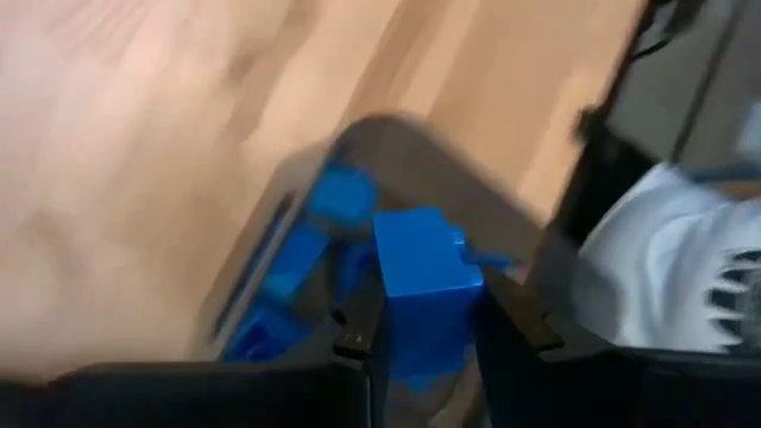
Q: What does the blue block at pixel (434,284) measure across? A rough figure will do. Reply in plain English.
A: Looks like 21 mm.
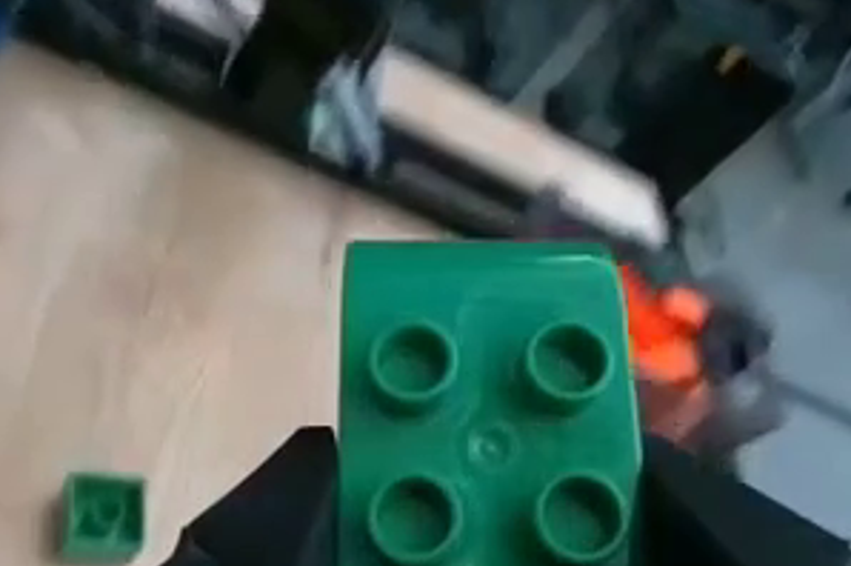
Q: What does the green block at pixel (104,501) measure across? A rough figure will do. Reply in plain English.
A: Looks like 37 mm.
